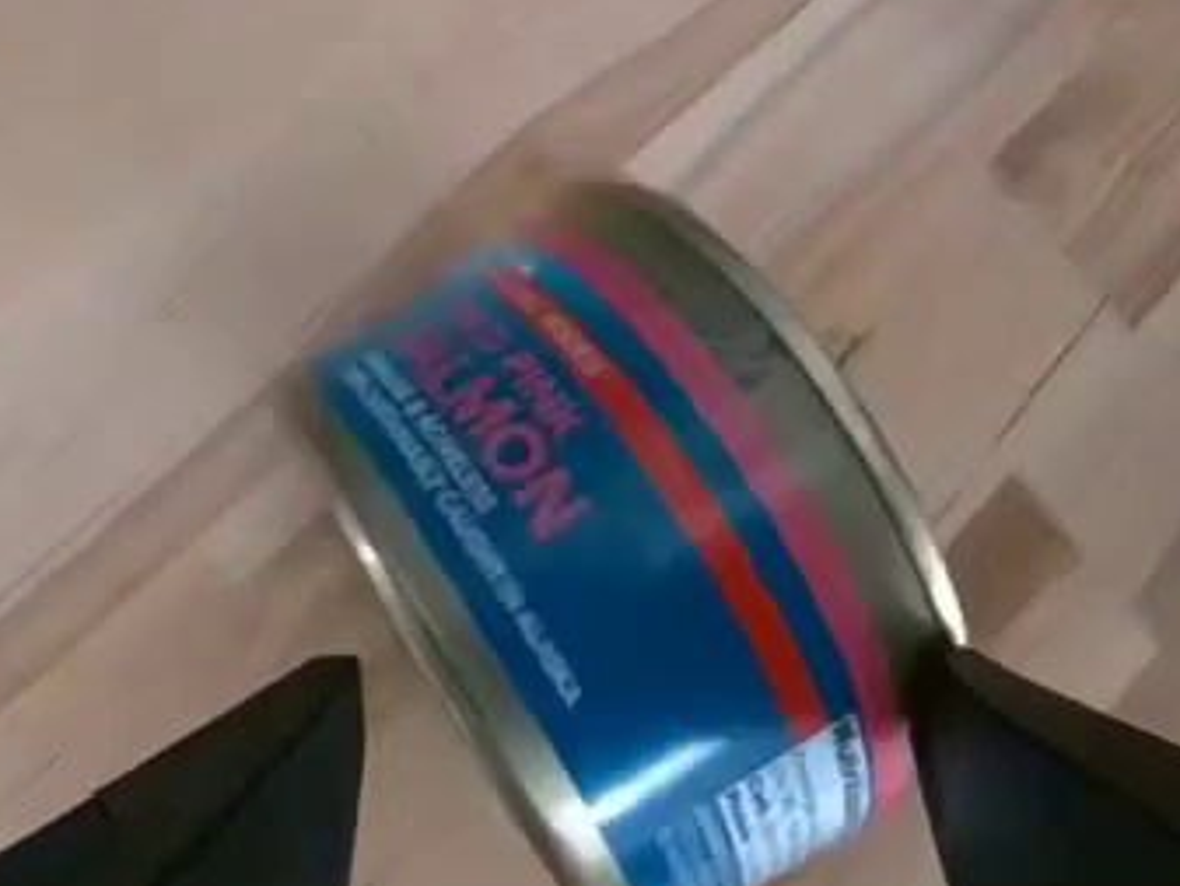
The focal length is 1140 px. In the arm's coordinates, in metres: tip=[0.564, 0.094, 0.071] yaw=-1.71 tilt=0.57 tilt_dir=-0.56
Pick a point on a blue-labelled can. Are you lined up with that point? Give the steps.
Blue-labelled can: at (632, 516)
Going straight down, the gripper lands at: (656, 696)
Gap right in the picture: about -0.005 m
Gap up in the picture: about 0.015 m
Picture right, in the arm's axes = (cos(yaw), sin(yaw)) = (cos(-1.71), sin(-1.71)) = (-0.139, -0.990)
Picture up, in the arm's axes = (-sin(yaw), cos(yaw)) = (0.990, -0.139)
Move = gap right * picture right + gap up * picture up = -0.005 * (-0.139, -0.990) + 0.015 * (0.990, -0.139) = (0.016, 0.003) m
New position = tip + move = (0.564, 0.094) + (0.016, 0.003) = (0.580, 0.097) m
Distance to move = sqrt(0.016^2 + 0.003^2) = 0.016 m
Lined up (within 0.02 m)? 0.016 < 0.02, so yes
